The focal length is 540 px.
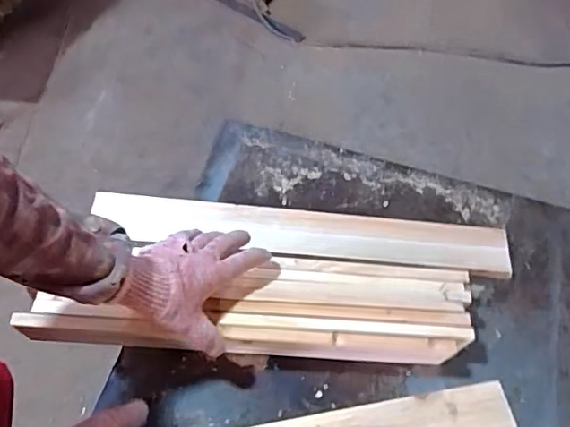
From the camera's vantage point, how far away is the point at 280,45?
1.79 m

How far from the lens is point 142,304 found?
1.727ft

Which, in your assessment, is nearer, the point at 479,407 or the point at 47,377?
the point at 479,407

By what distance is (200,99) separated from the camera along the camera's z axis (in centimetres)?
171.1

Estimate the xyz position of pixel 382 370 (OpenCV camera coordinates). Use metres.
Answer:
(0.117, 0.190, 0.653)

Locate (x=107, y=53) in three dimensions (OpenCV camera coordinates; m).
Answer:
(-0.574, -0.518, 1.745)

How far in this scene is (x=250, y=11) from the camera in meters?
1.82

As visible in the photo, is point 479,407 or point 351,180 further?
point 351,180

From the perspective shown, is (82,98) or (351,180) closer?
(351,180)

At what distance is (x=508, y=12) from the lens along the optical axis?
6.415ft

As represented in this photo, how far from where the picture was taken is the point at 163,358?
2.099 feet

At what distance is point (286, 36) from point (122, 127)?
2.012ft

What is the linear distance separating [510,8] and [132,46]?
132.4 cm

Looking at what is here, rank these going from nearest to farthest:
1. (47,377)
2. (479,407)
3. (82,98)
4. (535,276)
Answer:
(479,407) → (535,276) → (47,377) → (82,98)

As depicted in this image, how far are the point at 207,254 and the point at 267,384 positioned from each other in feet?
0.57

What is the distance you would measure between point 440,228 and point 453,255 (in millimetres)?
43

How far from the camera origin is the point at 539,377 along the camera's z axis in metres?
0.66

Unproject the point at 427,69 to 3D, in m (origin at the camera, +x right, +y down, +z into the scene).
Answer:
(0.463, -0.467, 1.790)

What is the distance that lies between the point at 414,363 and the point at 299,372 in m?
0.14

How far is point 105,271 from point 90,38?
59.12 inches

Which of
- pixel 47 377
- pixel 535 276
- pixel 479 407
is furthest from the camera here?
pixel 47 377

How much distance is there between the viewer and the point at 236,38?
1.79 m

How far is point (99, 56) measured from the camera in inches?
68.58
